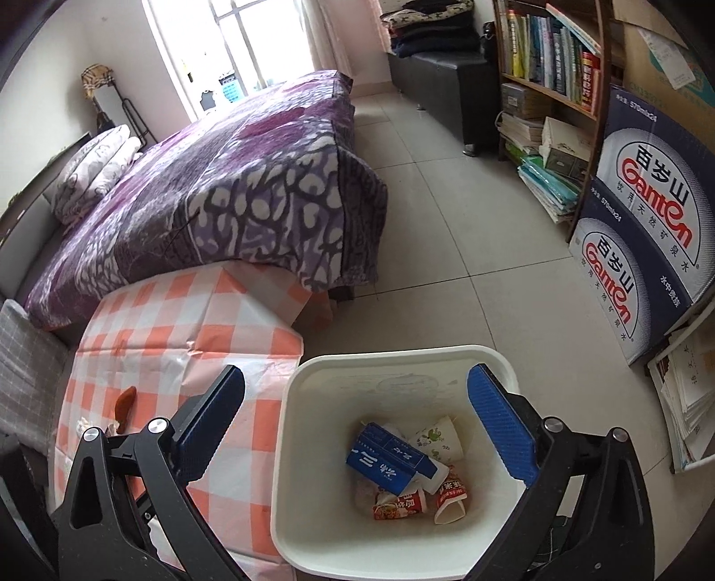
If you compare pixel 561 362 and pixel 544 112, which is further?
pixel 544 112

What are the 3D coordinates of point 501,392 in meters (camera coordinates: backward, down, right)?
(-0.082, 0.035, 0.050)

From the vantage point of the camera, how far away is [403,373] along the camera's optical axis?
0.28 m

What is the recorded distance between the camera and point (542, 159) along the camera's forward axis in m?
0.60

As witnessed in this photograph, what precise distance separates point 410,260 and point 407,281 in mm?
67

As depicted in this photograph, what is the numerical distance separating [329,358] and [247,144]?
0.49 meters

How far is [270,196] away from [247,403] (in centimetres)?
29.6

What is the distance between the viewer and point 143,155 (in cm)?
135.2

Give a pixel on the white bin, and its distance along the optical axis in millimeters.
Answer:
(286, 447), 226 millimeters

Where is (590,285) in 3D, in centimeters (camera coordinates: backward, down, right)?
(-50.8, -1.7, 58.3)

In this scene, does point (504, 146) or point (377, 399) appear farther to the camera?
point (504, 146)

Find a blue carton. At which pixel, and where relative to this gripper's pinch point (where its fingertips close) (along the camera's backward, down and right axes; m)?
(389,463), offset (-0.217, 0.214, 0.046)

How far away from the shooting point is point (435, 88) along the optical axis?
0.92 m

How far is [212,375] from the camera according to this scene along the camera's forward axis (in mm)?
286

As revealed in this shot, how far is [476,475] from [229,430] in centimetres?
33.0

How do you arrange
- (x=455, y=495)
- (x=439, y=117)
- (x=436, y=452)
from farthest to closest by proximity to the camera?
1. (x=439, y=117)
2. (x=436, y=452)
3. (x=455, y=495)

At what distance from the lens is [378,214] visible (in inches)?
17.85

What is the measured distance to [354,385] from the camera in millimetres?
306

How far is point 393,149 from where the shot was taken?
1.09 m

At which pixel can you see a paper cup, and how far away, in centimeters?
[438, 440], 38.5 centimeters
